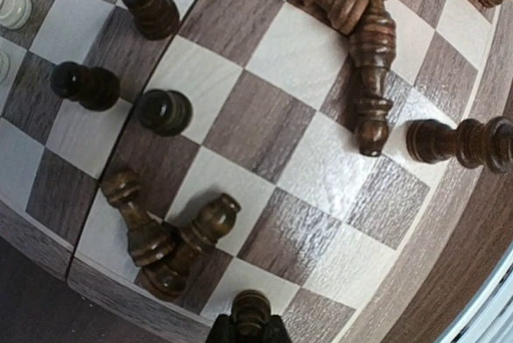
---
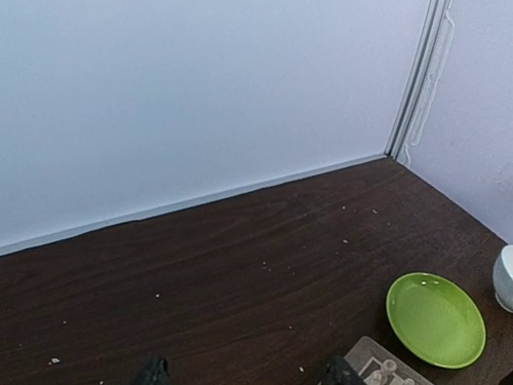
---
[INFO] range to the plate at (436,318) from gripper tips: 40 centimetres
